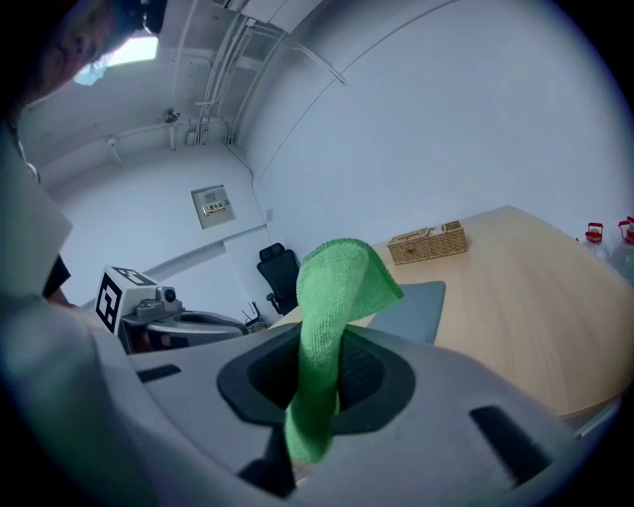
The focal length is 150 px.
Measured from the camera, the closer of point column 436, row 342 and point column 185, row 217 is point column 436, row 342.
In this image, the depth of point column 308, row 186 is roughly 59.5 inches.
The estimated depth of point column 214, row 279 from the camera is 65.9 inches.
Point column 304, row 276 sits 4.3 inches from the camera.
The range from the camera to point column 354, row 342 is 2.9 inches.
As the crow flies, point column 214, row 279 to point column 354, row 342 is 84.1 inches.
